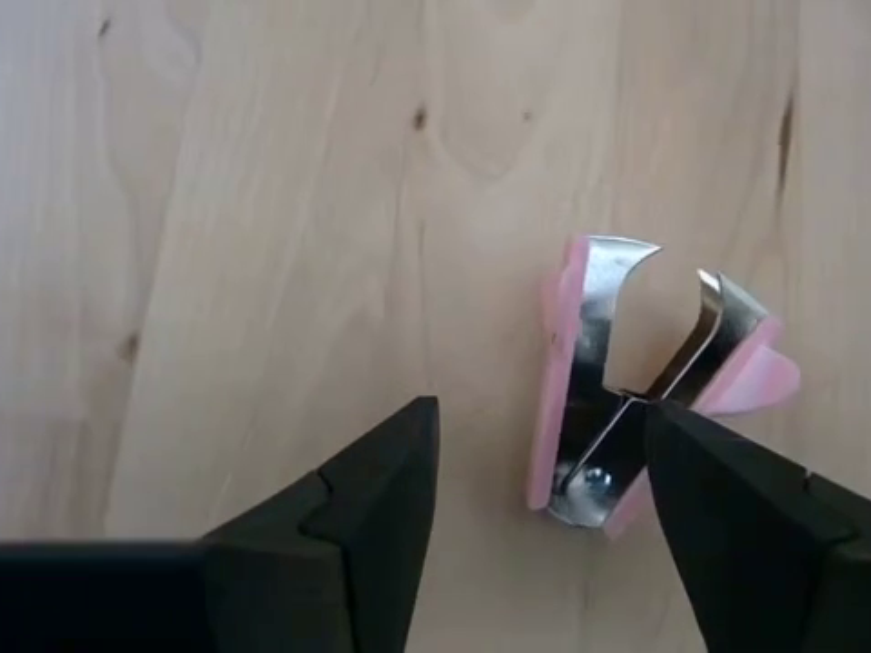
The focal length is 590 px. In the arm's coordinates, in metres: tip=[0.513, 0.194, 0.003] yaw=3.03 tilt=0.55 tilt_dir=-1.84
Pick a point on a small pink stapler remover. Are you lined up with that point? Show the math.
Small pink stapler remover: at (726, 374)
Where the gripper would land: (544, 428)
Offset right in the image ≈ 0.039 m
Offset up in the image ≈ 0.011 m
Image right, in the arm's axes = (cos(yaw), sin(yaw)) = (cos(3.03), sin(3.03)) = (-0.994, 0.111)
Image up, in the arm's axes = (-sin(yaw), cos(yaw)) = (-0.111, -0.994)
Move = offset right × image right + offset up × image up = 0.039 × (-0.994, 0.111) + 0.011 × (-0.111, -0.994) = (-0.040, -0.007) m
Goal = tip + move = (0.513, 0.194) + (-0.040, -0.007) = (0.473, 0.187) m
Distance to move = √((-0.040)² + (-0.007)²) = 0.041 m
Lined up (within 0.02 m)? 0.041 ≥ 0.02, so no
